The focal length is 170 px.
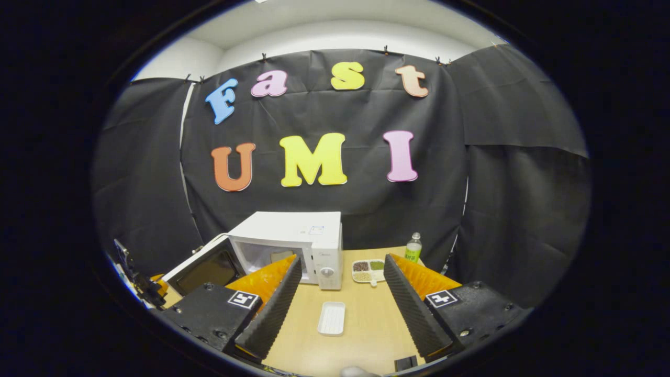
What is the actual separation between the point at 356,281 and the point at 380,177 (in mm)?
580

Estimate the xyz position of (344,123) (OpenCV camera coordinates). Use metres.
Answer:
(0.032, -0.414, 0.822)

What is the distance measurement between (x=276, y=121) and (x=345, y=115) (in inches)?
15.20

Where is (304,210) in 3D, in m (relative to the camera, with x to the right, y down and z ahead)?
(-0.186, 0.113, 0.907)

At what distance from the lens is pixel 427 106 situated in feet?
2.410

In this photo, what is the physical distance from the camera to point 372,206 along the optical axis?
2.901ft

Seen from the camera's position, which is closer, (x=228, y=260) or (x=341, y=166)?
(x=228, y=260)

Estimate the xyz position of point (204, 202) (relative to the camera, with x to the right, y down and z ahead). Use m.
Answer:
(-0.930, 0.085, 0.883)

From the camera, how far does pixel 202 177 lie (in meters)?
0.847

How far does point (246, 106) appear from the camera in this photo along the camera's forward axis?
30.13 inches

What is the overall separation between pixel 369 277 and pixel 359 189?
496 mm

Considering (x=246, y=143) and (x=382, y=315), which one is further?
(x=246, y=143)

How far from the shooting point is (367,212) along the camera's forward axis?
0.893 metres

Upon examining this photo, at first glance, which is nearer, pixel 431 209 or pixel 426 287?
pixel 426 287

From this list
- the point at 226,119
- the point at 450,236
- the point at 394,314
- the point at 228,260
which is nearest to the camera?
the point at 394,314

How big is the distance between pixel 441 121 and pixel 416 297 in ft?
3.383

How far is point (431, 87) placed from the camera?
2.314ft

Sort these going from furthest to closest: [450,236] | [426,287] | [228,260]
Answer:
1. [450,236]
2. [228,260]
3. [426,287]

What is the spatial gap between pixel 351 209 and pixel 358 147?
0.370m

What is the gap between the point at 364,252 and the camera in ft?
2.592

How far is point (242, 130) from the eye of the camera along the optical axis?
80.1 centimetres

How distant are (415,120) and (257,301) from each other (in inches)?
38.85

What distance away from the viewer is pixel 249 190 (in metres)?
0.882
